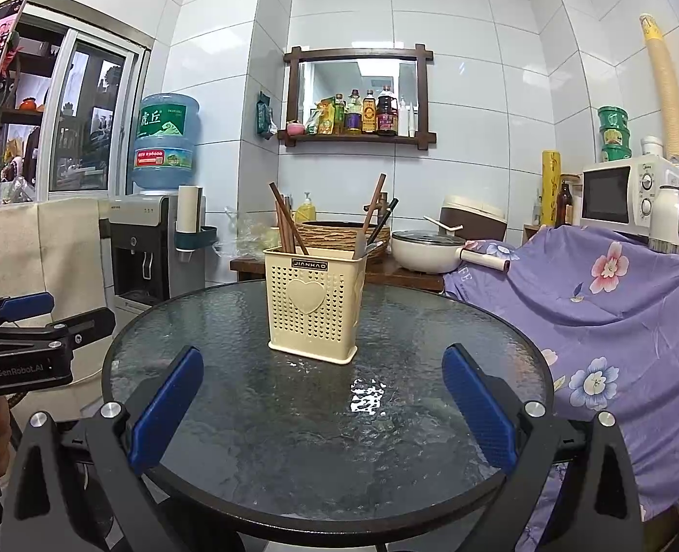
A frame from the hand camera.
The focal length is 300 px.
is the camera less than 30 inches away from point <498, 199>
nope
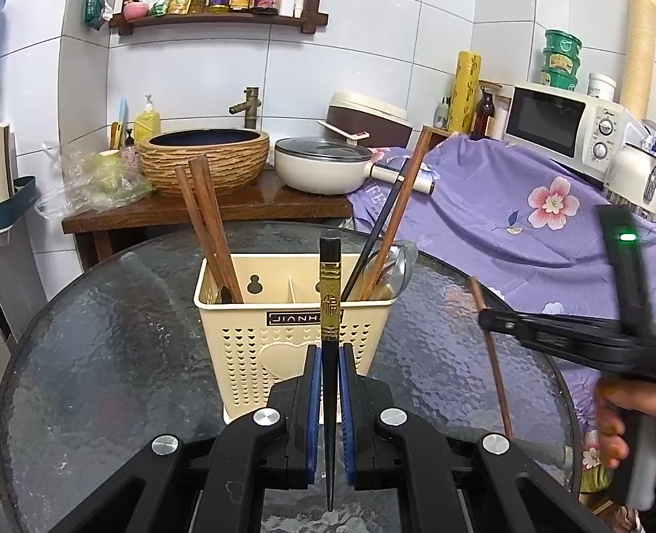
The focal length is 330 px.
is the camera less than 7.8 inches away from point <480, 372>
nope
